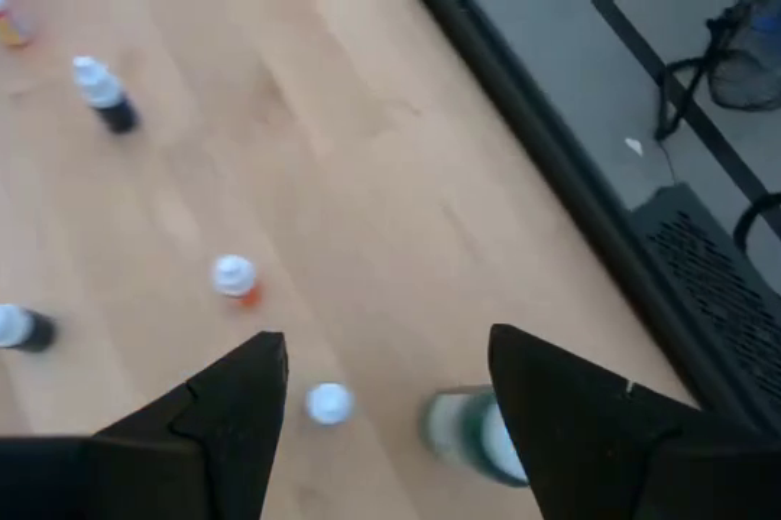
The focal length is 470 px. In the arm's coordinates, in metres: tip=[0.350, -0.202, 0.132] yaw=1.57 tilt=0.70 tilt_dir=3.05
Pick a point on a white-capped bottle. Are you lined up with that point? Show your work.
White-capped bottle: pixel (329, 405)
Going straight down, the gripper lands at: (347, 387)
Gap right in the image ≈ -0.010 m
Gap up in the image ≈ -0.010 m
Image right, in the arm's axes = (cos(yaw), sin(yaw)) = (cos(1.57), sin(1.57)) = (0.001, 1.000)
Image up, in the arm's axes = (-sin(yaw), cos(yaw)) = (-1.000, 0.001)
Move = gap right × image right + gap up × image up = -0.010 × (0.001, 1.000) + (-0.010) × (-1.000, 0.001) = (0.010, -0.010) m
Target = tip + move = (0.350, -0.202) + (0.010, -0.010) = (0.360, -0.212) m
Distance to move = √(0.010² + (-0.010)²) = 0.014 m
Lined up (within 0.02 m)? 0.014 < 0.02, so yes
